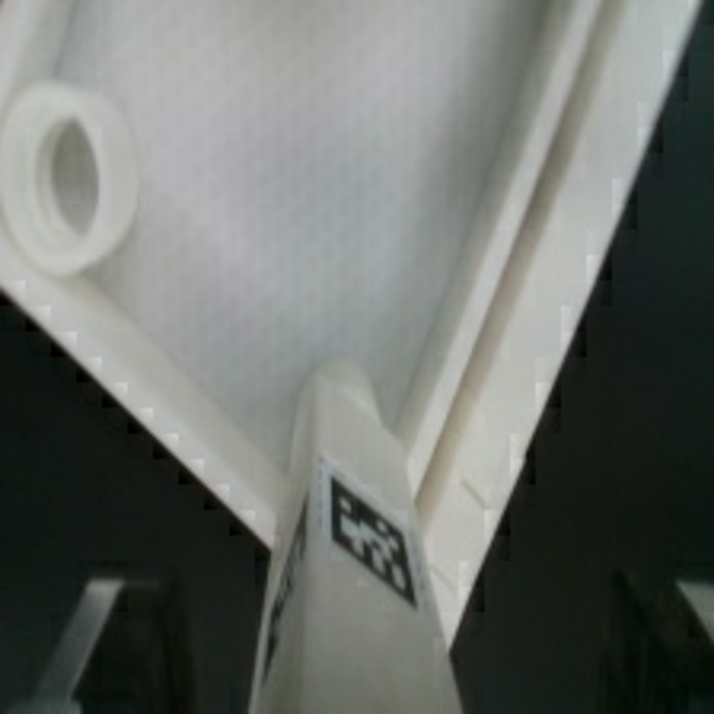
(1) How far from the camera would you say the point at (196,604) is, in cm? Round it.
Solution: ~20 cm
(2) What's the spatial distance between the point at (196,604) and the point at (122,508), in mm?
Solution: ~35 mm
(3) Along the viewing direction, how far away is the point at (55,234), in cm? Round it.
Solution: ~17 cm
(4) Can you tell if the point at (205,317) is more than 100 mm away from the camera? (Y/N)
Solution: Y
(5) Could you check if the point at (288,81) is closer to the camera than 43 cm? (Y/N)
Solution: Y
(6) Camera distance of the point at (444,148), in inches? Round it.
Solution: ~7 in
